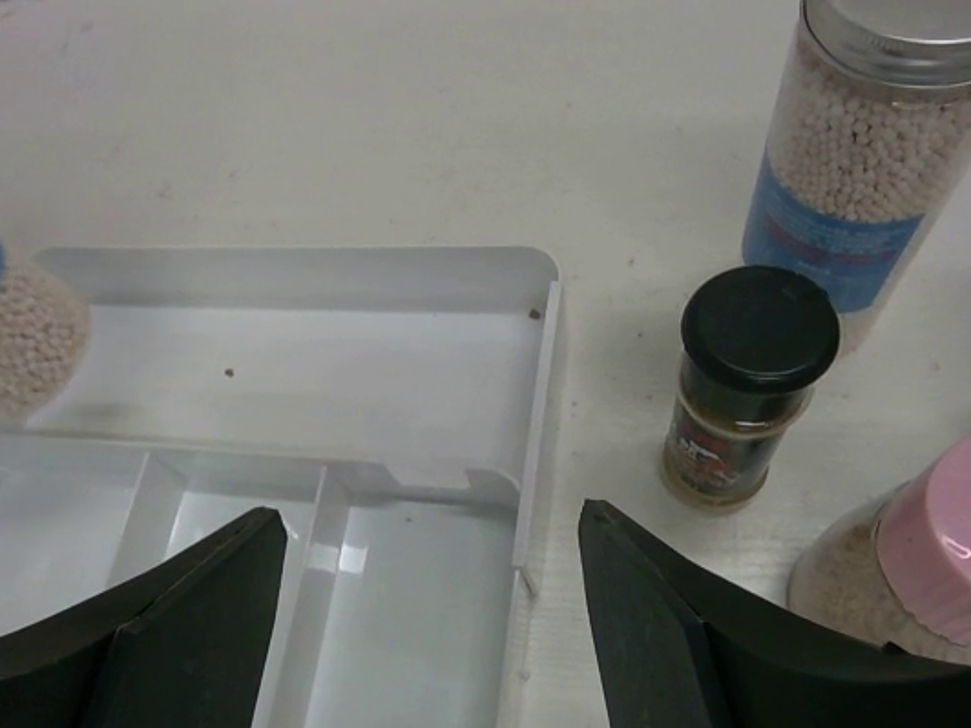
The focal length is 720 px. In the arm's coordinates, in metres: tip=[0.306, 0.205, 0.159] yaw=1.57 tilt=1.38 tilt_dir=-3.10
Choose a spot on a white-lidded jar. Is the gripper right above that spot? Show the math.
White-lidded jar: at (902, 73)
Spot straight below the gripper: (507, 633)
Error right in the picture ≈ 0.122 m
Error up in the picture ≈ 0.106 m
Picture right, in the arm's axes = (cos(yaw), sin(yaw)) = (cos(1.57), sin(1.57)) = (0.001, 1.000)
Picture up, in the arm's axes = (-sin(yaw), cos(yaw)) = (-1.000, 0.001)
Move = error right * picture right + error up * picture up = 0.122 * (0.001, 1.000) + 0.106 * (-1.000, 0.001) = (-0.106, 0.122) m
New position = tip + move = (0.306, 0.205) + (-0.106, 0.122) = (0.200, 0.327) m
Length of the move = sqrt((-0.106)^2 + 0.122^2) = 0.162 m
Lined up (within 0.02 m)? 0.162 >= 0.02, so no
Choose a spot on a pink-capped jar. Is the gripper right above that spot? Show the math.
Pink-capped jar: at (922, 572)
Spot straight below the gripper: (507, 633)
Error right in the picture ≈ 0.108 m
Error up in the picture ≈ -0.006 m (measured parallel to the ground, though from here the point appears above the landing spot)
Picture right, in the arm's axes = (cos(yaw), sin(yaw)) = (cos(1.57), sin(1.57)) = (0.001, 1.000)
Picture up, in the arm's axes = (-sin(yaw), cos(yaw)) = (-1.000, 0.001)
Move = error right * picture right + error up * picture up = 0.108 * (0.001, 1.000) + (-0.006) * (-1.000, 0.001) = (0.006, 0.108) m
New position = tip + move = (0.306, 0.205) + (0.006, 0.108) = (0.312, 0.313) m
Length of the move = sqrt(0.006^2 + 0.108^2) = 0.108 m
Lined up (within 0.02 m)? 0.108 >= 0.02, so no
